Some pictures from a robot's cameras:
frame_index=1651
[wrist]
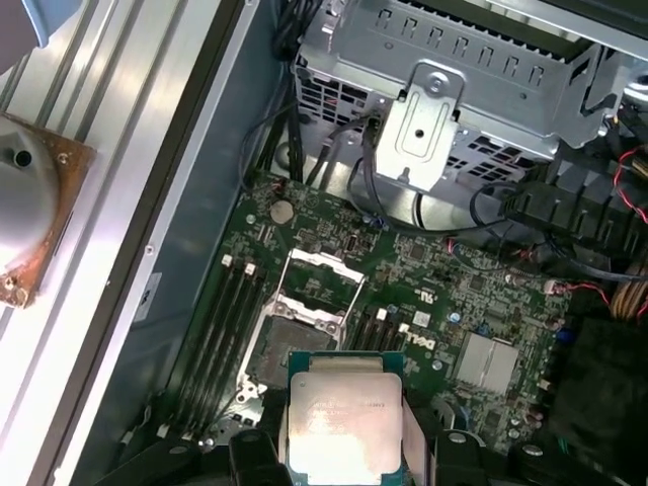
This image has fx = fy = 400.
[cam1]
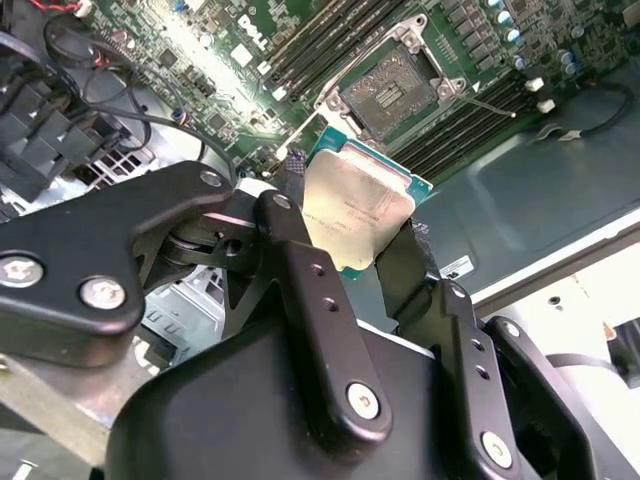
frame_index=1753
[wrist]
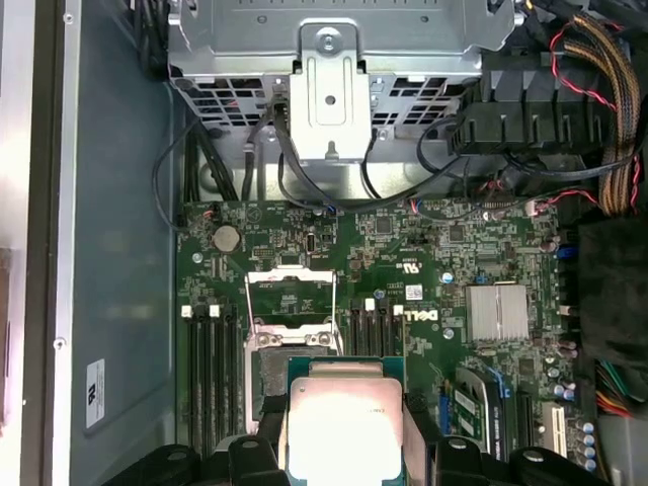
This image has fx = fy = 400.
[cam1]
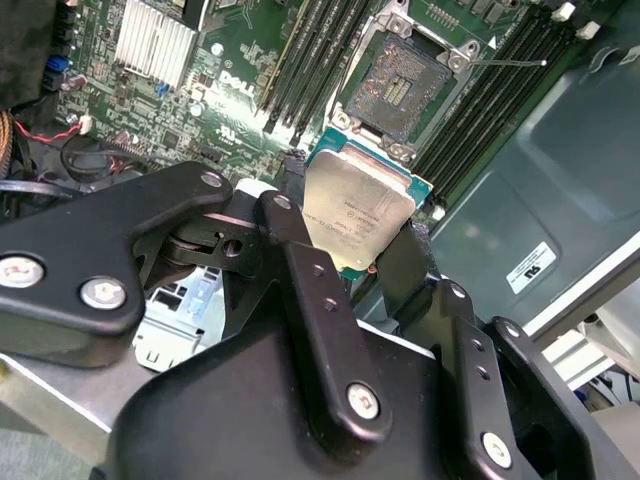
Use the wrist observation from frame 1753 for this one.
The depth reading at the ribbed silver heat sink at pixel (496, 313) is thirty-one centimetres.
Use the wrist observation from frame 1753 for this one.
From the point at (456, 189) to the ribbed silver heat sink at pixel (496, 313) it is eleven centimetres.
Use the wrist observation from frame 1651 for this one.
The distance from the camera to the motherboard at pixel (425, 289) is thirty-five centimetres.
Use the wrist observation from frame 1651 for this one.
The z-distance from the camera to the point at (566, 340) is thirty-four centimetres.
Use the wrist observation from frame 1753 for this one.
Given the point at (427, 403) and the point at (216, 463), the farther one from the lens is the point at (427, 403).
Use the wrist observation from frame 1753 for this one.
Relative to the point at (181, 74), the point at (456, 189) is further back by nine centimetres.
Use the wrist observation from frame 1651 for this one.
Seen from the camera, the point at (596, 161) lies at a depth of twenty-seven centimetres.
